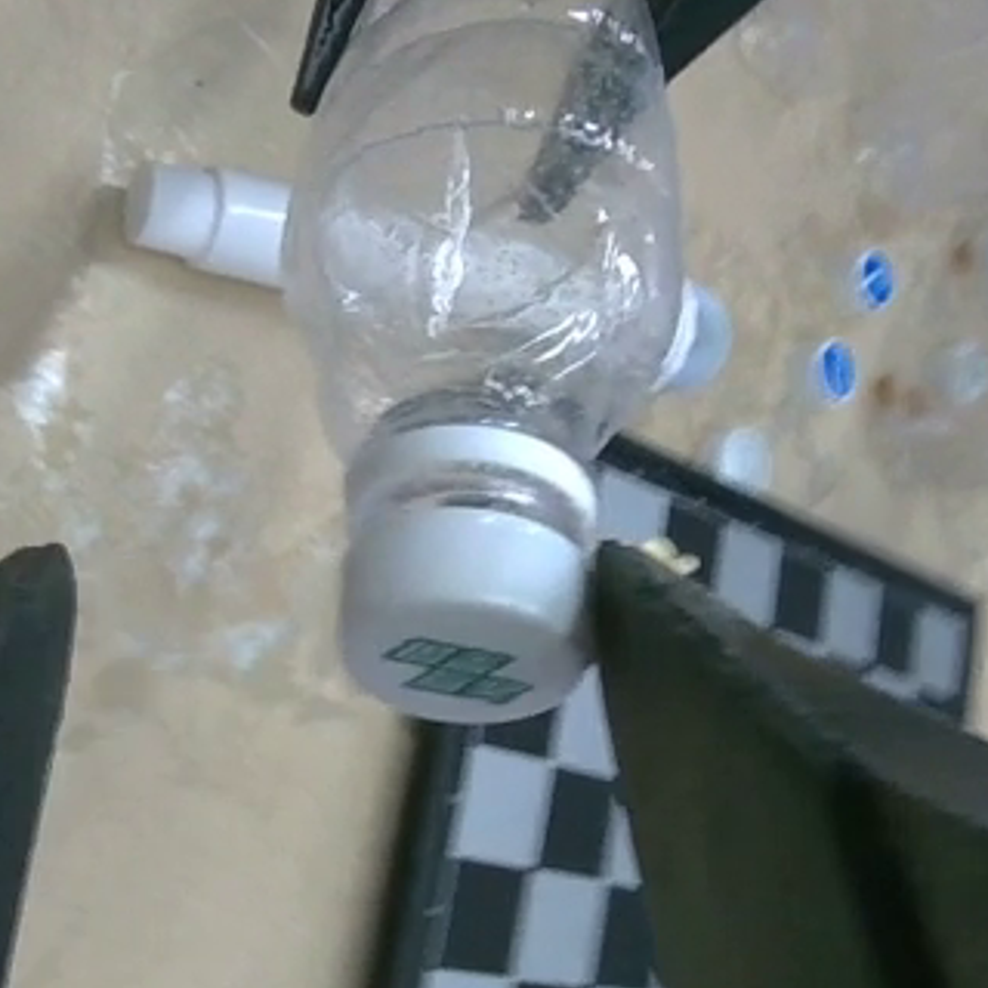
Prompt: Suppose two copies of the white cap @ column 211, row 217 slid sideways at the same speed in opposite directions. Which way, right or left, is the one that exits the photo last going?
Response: Right.

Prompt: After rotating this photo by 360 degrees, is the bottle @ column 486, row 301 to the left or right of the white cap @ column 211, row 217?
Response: Right.

